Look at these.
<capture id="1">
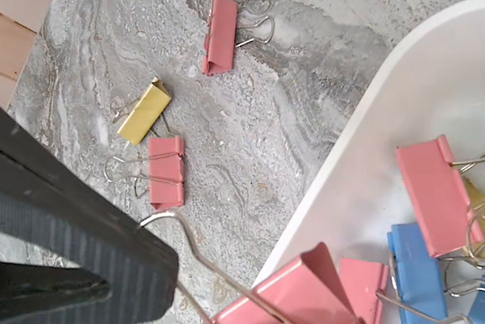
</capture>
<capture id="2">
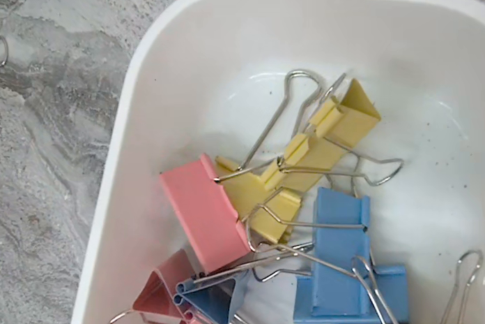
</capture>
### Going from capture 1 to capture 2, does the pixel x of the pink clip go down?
yes

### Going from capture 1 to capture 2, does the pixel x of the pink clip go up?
no

